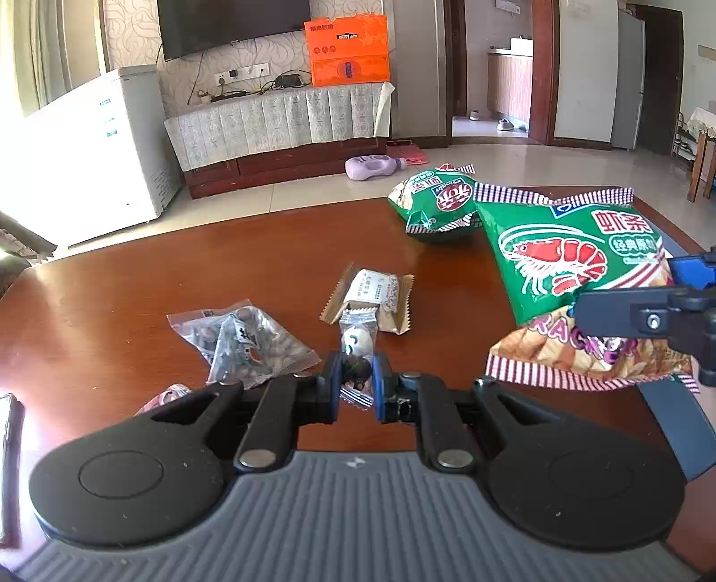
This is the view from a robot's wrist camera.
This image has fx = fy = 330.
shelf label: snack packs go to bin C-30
<question>Tell me how far into the scene the spot at pixel column 281, row 150 sits, measured from the camera.</question>
<answer>Close to 1.65 m.</answer>
<question>Along the viewing direction, how far away is the tan wrapped snack @ column 376, row 298?</question>
<answer>It's 0.24 m away.</answer>
<question>Which one is less deep in the scene, the brown table @ column 134, row 278 or the spot at pixel column 569, row 148?</question>
<answer>The brown table @ column 134, row 278 is nearer.</answer>
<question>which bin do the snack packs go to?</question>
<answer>the snack packs go to bin C-30.</answer>
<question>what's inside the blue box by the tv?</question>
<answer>the box is orange, not blue, and its contents aren't visible.</answer>
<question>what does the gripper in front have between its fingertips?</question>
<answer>it looks like it has a small snack in a clear wrapper between its fingertips.</answer>
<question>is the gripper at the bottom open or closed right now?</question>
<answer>it's mostly closed, with just a small gap between the fingertips.</answer>
<question>How distant is the spot at pixel column 290, row 162 from the brown table @ column 134, row 278?</question>
<answer>About 1.51 m, straight-line.</answer>
